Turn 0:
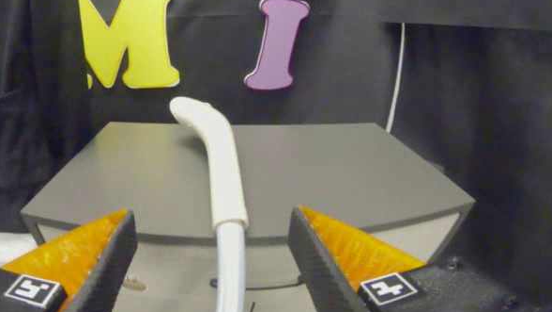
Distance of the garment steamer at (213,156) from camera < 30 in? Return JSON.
{"value": true}

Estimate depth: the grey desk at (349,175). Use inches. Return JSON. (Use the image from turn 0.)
{"value_in": 15.9}

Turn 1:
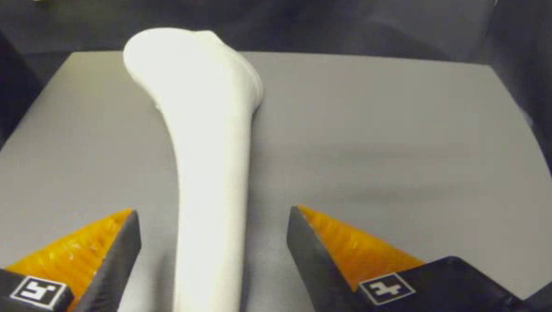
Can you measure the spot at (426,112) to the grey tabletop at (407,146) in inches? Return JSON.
{"value_in": 2.2}

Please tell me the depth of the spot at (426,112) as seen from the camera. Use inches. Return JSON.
{"value_in": 10.6}

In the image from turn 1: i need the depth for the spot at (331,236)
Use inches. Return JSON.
{"value_in": 5.0}

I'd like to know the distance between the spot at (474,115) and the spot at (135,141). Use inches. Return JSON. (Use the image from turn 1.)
{"value_in": 12.9}

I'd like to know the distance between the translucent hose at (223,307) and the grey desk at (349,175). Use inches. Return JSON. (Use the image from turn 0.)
{"value_in": 10.4}

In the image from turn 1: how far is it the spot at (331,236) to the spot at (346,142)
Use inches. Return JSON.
{"value_in": 5.2}

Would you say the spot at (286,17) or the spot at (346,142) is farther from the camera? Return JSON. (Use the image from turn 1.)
{"value": "spot at (286,17)"}

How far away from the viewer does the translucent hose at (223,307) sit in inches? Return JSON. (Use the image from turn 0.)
{"value_in": 7.7}

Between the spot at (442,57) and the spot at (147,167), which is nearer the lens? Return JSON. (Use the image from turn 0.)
{"value": "spot at (147,167)"}

